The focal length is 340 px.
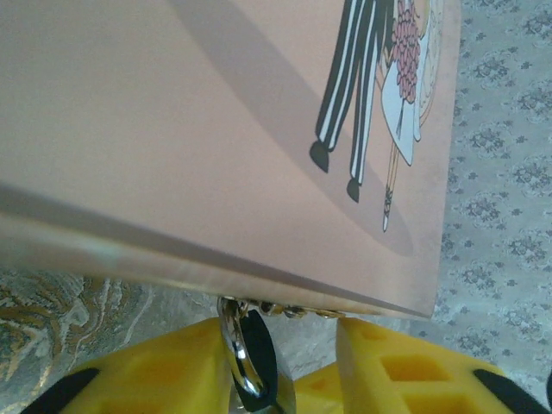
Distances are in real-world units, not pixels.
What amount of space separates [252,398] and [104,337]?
59 mm

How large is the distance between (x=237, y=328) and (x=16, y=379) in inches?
2.53

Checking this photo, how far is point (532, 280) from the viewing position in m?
0.531

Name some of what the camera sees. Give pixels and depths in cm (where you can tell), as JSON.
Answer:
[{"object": "cartoon couple", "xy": [366, 95]}, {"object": "tiny dark blue-teal blocky padlock", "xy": [256, 366], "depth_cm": 8.5}]

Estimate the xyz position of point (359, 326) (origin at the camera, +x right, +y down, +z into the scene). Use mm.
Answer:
(19, 29, 81)

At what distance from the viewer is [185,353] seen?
69 millimetres

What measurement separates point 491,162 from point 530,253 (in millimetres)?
157

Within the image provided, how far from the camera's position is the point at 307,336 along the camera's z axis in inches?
9.48

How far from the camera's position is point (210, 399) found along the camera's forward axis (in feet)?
0.215

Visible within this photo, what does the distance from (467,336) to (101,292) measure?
63.7 cm

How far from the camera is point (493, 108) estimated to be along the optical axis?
55.3 cm

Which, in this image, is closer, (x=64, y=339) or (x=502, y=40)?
(x=64, y=339)

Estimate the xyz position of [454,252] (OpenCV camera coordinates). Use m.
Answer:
(0.305, 0.078, 0.589)

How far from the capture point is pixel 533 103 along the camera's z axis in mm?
525

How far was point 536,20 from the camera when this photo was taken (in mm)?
520

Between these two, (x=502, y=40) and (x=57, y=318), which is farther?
(x=502, y=40)

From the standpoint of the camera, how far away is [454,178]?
1.925ft

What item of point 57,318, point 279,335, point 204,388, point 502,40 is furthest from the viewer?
point 502,40
